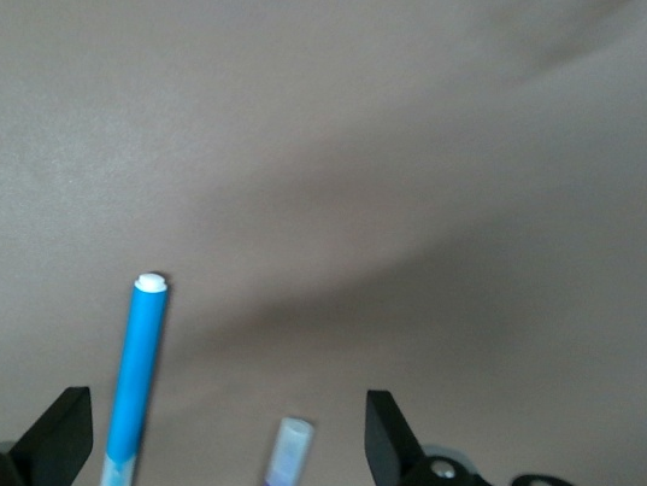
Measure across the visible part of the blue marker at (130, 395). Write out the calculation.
Actual span ~ 1.7 cm
Endpoints: (115, 393), (148, 399)
Span in pixels = sqrt((148 - 115)**2 + (399 - 393)**2) = 34 px
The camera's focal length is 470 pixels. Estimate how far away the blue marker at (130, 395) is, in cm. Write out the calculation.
Distance from the camera = focal length * actual span / span in pixels = 470 * 1.7 / 34 = 23.5 cm
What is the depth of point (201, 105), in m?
0.222
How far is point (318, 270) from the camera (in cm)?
23.4
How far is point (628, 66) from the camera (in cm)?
22.0
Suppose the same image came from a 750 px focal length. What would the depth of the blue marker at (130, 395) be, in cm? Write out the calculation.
Distance from the camera = focal length * actual span / span in pixels = 750 * 1.7 / 34 = 37.5 cm
